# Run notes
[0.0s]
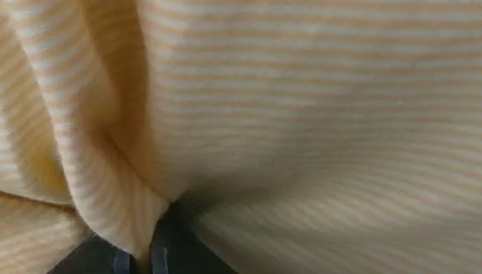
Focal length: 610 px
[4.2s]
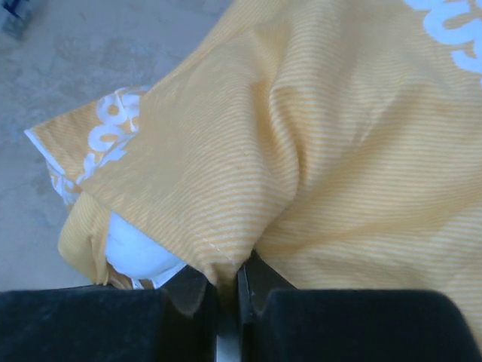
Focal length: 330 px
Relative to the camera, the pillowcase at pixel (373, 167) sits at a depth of 14.9 centimetres.
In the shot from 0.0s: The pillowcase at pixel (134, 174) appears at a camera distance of 11.3 centimetres.
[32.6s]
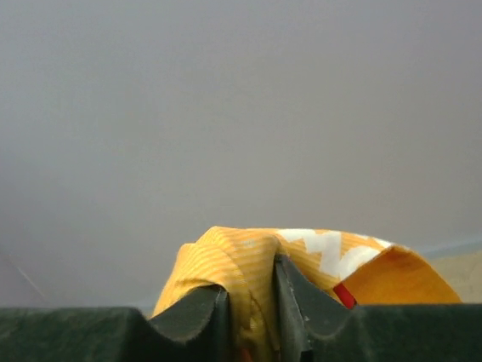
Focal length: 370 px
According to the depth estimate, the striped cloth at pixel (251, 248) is 12.0 centimetres from the camera.
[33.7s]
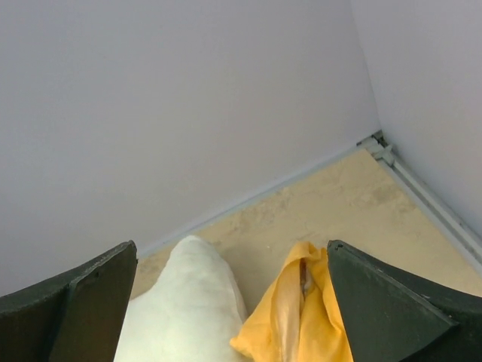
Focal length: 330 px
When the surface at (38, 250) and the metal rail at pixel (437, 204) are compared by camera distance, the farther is the surface at (38, 250).
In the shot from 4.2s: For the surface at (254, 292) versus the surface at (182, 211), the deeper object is the surface at (182, 211).
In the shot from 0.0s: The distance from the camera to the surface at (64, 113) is 9.6 centimetres.
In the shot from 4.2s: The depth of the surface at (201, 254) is 10.7 centimetres.
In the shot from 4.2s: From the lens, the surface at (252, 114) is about 13.7 centimetres away.
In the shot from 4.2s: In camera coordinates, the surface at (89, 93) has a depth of 38.1 centimetres.
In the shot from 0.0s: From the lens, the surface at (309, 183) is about 11.0 centimetres away.
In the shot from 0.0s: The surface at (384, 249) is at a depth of 11.6 centimetres.
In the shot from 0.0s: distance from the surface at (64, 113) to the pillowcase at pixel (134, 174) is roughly 2.2 centimetres
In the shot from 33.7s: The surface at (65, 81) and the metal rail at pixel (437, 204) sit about 71.0 centimetres from each other.
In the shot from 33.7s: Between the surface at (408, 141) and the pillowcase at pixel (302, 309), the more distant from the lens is the surface at (408, 141).
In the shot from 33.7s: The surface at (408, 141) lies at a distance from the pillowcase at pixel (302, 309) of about 40.3 centimetres.
